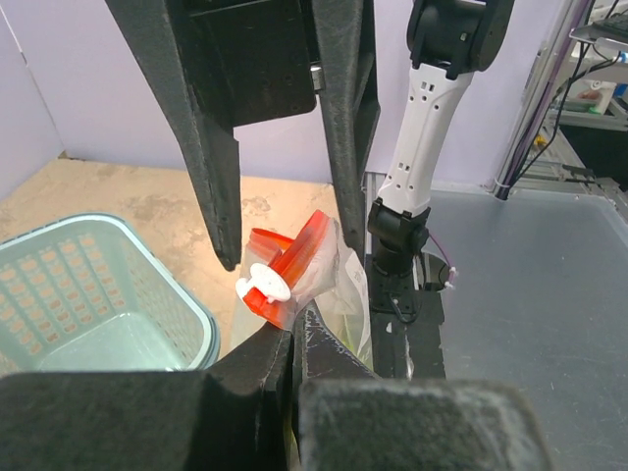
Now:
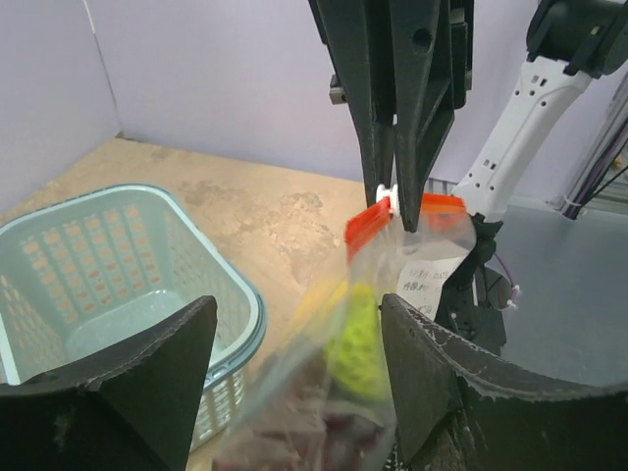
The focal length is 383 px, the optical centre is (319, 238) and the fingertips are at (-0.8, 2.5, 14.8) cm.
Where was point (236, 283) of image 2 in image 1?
[191, 308]
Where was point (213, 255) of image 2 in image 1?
[169, 282]
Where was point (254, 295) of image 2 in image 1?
[207, 318]
